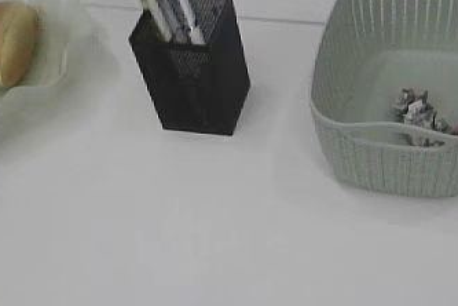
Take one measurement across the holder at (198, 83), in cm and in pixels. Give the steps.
True size ≈ 9.5 cm
Edge pixels: (144, 76), (243, 55)
Size in the image = √((243 − 144)² + (76 − 55)²) = 101 px
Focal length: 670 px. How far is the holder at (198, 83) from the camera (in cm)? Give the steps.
Distance from the camera = focal length × true size / size in the image = 670 × 9.5 / 101 = 63.0 cm
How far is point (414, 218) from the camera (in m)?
0.555
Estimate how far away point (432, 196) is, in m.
0.555
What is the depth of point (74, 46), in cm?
70.3
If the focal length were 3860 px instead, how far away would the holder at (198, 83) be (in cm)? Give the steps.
Distance from the camera = focal length × true size / size in the image = 3860 × 9.5 / 101 = 363.1 cm
